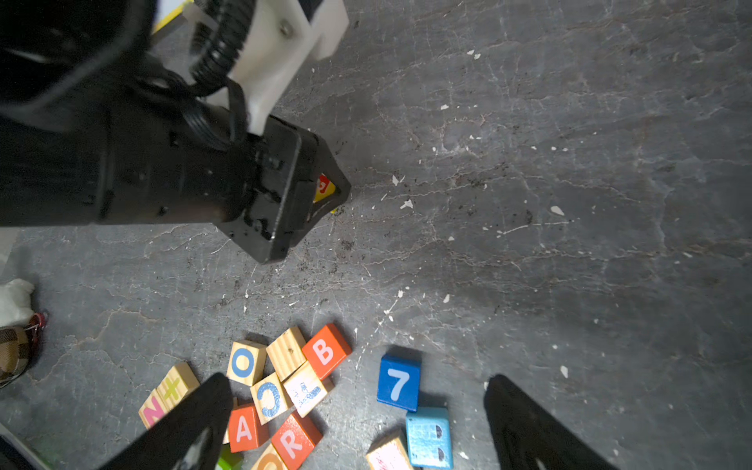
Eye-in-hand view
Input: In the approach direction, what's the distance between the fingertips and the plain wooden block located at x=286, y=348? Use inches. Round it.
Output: 4 in
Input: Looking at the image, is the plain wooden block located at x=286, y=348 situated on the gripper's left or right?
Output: Left
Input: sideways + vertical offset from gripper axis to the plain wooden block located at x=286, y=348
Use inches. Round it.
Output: Left by 3 in / down by 4 in
